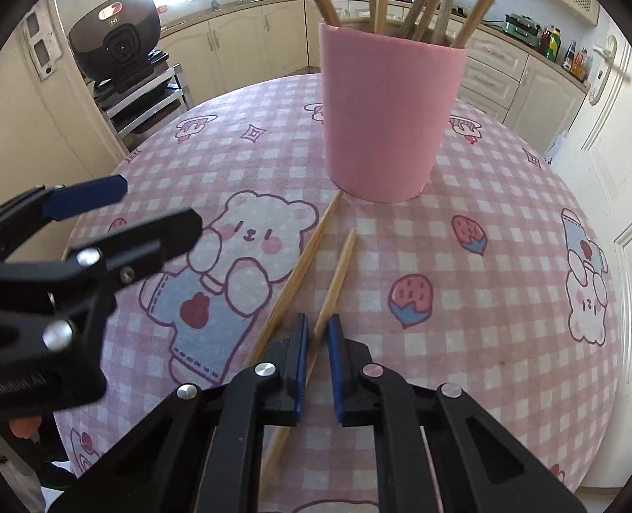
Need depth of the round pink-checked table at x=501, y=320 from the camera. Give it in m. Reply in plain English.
The camera's distance to the round pink-checked table at x=501, y=320 comes out to 0.119m.
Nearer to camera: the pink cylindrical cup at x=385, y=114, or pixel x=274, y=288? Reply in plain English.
Between the pink cylindrical cup at x=385, y=114 and pixel x=274, y=288, the one closer to the camera is the pink cylindrical cup at x=385, y=114.
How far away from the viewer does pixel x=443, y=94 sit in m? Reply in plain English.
Pixel x=443, y=94 has a depth from the camera of 0.093m.
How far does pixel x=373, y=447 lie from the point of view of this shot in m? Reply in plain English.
In camera coordinates, pixel x=373, y=447 has a depth of 0.094m.
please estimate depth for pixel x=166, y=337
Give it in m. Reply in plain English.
Pixel x=166, y=337 lies at roughly 0.124m from the camera.
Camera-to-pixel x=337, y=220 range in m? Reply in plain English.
Pixel x=337, y=220 sits 0.156m from the camera.
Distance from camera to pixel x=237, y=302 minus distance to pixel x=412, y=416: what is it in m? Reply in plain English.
The extra depth of pixel x=237, y=302 over pixel x=412, y=416 is 0.078m.
